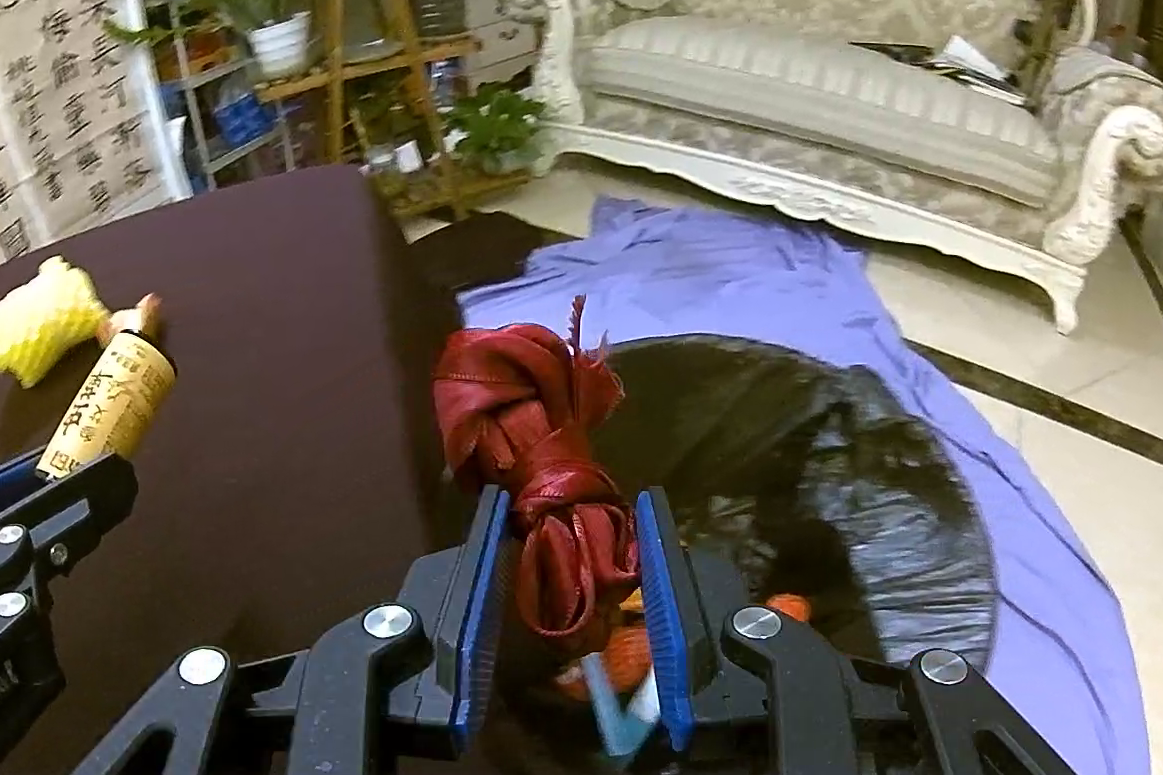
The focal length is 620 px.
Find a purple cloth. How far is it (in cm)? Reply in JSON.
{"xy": [649, 270], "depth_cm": 140.7}
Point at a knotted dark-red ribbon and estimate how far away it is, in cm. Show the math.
Position in the image: (521, 401)
Edge pixels: (507, 327), (596, 648)
Span in the image = sqrt((596 - 507)^2 + (648 - 327)^2) = 333 px
Actual span: about 6.7 cm
Distance from the camera = focal length * actual span / span in the image = 620 * 6.7 / 333 = 12.5 cm
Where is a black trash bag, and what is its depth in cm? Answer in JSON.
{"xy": [787, 465], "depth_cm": 35.2}
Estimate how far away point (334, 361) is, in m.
0.246
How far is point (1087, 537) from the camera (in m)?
0.796
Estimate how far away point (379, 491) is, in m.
0.195
